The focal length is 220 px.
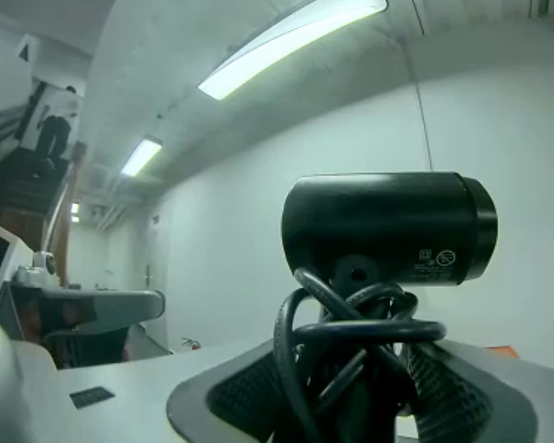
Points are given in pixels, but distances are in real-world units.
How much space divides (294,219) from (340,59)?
68.84 inches

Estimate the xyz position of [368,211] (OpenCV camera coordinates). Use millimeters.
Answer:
(48, -5, 111)

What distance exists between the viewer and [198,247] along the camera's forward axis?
7.478 ft

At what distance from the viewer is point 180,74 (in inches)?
65.65

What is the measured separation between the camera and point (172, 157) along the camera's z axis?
311.1 centimetres

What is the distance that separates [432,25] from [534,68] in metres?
0.690

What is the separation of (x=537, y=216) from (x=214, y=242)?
223.1 cm

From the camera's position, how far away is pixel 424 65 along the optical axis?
94.9cm

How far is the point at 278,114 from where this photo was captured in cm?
178.3

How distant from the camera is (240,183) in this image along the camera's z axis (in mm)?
1944

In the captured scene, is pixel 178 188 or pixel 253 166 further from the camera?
pixel 178 188

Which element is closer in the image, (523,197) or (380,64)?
(523,197)

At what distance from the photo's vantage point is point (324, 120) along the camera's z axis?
1411 millimetres

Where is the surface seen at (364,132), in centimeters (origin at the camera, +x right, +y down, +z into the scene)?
(48.0, -53.0, 117.0)

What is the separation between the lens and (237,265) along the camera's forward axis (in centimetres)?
177.5

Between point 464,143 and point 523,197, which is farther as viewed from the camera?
point 464,143

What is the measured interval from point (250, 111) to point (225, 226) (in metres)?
1.107

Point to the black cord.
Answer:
(339, 350)
